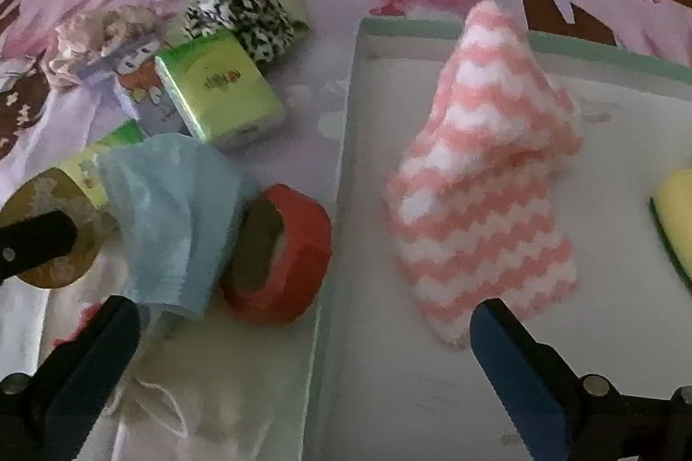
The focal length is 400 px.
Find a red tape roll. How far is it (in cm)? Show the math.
Position in the image: (282, 251)
Edges: (256, 323), (302, 194)
Size in pixels = √((302 - 256)² + (323 - 194)²) = 137 px
True size ≈ 5.2 cm
Distance = focal length · true size / size in pixels = 400 · 5.2 / 137 = 15.2 cm
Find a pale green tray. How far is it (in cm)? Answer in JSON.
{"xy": [340, 180], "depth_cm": 16.3}
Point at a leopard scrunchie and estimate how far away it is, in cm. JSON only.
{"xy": [243, 11], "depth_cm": 21.2}
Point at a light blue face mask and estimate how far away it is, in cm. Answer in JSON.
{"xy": [172, 212], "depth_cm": 14.8}
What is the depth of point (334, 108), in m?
0.22
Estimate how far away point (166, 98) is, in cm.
21.6
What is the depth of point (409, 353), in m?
0.15
